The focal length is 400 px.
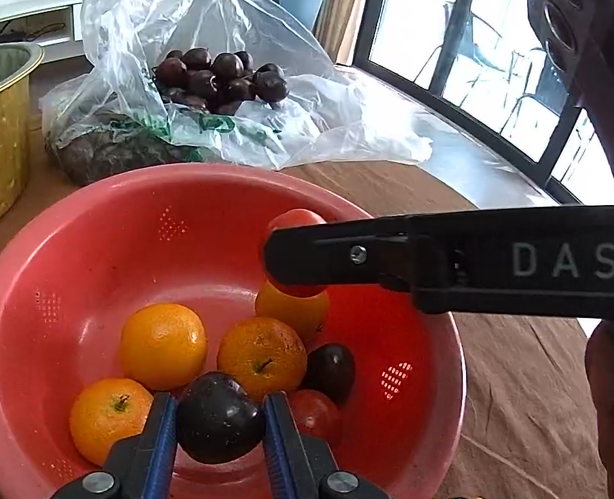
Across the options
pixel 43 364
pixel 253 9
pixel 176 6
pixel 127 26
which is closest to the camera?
pixel 43 364

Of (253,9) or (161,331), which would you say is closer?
(161,331)

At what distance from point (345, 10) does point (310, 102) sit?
7.305 ft

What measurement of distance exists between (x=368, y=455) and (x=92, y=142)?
26.1cm

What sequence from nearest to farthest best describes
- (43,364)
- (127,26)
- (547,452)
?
(43,364) < (547,452) < (127,26)

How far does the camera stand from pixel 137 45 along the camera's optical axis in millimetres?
254

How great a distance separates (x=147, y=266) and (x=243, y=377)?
0.281 ft

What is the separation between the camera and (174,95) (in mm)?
320

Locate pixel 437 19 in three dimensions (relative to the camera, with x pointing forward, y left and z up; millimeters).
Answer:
(2057, -857, 1393)

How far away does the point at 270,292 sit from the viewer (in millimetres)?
188

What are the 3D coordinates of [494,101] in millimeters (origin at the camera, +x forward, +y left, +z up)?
(2060, -1131, 877)

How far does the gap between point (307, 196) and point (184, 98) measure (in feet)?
0.589

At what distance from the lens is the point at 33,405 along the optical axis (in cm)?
11.2

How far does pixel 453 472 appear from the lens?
173mm

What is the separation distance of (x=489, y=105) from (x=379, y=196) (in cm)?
218.7

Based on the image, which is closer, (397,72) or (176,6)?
(176,6)

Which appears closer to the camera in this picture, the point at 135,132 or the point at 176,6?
the point at 135,132

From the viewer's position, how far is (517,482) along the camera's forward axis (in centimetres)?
17.6

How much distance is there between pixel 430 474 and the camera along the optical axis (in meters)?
0.110

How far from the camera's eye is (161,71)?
12.71 inches

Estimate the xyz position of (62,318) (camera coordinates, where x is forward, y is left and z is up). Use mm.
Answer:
(155, 110, -29)

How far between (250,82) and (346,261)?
278 mm

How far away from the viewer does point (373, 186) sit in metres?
0.357
